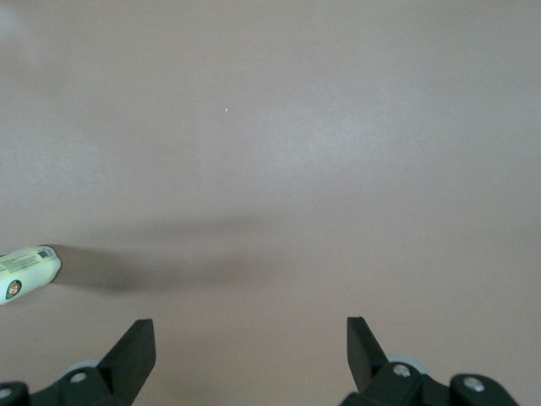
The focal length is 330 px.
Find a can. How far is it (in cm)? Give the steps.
Position in the image: (24, 271)
Opposite edges: (15, 251), (33, 289)
Size in the image = √((33 - 15)² + (289 - 251)²) = 42 px
True size ≈ 6.9 cm
Depth = focal length · true size / size in the image = 330 · 6.9 / 42 = 54.2 cm
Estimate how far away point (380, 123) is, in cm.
57.3
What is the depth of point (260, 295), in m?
0.60
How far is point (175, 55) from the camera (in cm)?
56.3
